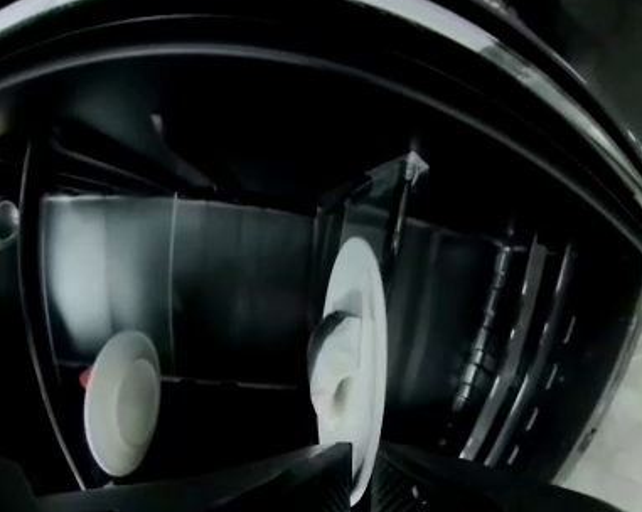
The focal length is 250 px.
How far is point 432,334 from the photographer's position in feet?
0.911

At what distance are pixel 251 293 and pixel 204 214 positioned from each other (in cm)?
13.2

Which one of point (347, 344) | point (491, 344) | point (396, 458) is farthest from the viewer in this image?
point (491, 344)

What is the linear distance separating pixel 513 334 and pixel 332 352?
135 mm

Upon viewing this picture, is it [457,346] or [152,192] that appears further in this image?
[152,192]

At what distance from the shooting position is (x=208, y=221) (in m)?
0.366

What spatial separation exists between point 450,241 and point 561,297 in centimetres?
13.4

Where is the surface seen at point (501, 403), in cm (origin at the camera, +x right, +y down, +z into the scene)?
(14.2, 11.1, 14.8)

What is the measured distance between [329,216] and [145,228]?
0.862 feet

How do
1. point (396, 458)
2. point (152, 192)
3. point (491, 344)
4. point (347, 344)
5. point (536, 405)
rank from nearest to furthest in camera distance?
point (396, 458) → point (347, 344) → point (536, 405) → point (491, 344) → point (152, 192)

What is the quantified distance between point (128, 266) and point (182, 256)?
3.40 inches

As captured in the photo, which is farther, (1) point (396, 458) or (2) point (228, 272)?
(2) point (228, 272)

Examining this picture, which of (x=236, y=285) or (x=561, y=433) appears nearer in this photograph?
(x=561, y=433)

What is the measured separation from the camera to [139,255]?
0.352 meters

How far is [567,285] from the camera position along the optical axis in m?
0.151

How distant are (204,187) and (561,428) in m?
0.470

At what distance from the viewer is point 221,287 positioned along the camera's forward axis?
37.6cm

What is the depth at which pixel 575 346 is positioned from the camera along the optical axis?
0.518 ft

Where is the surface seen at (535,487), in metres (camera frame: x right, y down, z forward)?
(0.054, 0.057, 0.034)

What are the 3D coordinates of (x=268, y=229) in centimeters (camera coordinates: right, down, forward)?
(-7.5, -3.8, 37.8)

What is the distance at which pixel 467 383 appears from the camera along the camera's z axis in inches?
11.09

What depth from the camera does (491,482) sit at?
0.135 feet

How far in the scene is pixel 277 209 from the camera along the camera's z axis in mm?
375
